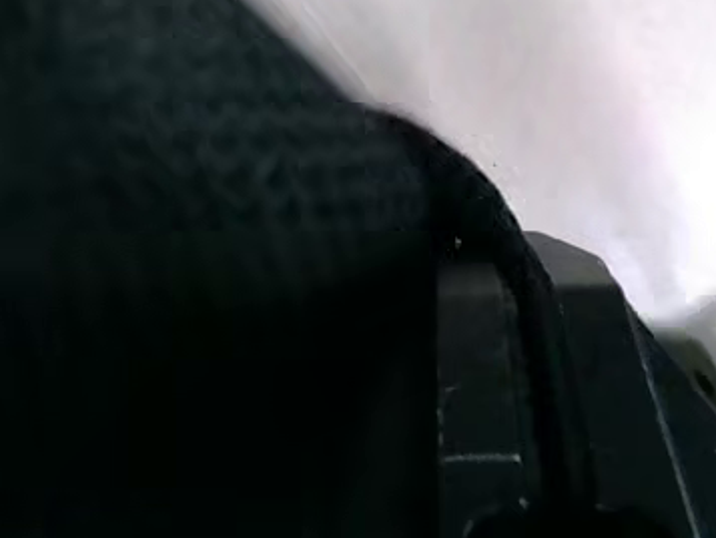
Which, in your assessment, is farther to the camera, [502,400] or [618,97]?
[618,97]

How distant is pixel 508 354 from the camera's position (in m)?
0.069

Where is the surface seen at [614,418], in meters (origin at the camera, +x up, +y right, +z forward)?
(-0.012, 0.020, 0.062)

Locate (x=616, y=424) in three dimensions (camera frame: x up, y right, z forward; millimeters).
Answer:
(-12, 20, 61)

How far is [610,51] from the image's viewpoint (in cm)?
31.4

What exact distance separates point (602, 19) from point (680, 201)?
0.292ft

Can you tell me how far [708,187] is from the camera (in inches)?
14.04

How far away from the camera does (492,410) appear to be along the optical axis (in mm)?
64

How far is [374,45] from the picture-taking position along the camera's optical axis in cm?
23.2

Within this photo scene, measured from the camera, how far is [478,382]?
6.6 centimetres

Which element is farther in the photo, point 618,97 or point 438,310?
point 618,97

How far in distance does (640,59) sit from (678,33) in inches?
1.69

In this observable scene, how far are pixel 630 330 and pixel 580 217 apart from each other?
231 millimetres

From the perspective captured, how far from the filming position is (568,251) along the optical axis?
0.272 ft

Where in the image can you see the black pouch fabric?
(51, 280)

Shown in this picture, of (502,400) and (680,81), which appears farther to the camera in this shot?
(680,81)

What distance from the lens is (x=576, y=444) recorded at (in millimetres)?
61
